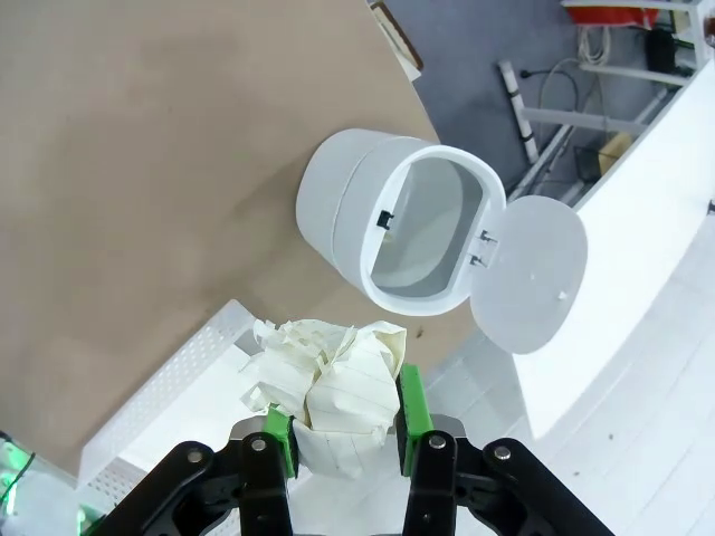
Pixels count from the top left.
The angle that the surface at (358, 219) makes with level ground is 86 degrees.
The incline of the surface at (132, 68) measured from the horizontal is 0 degrees.
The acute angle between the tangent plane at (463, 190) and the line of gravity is 11 degrees.
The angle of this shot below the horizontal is 54 degrees.
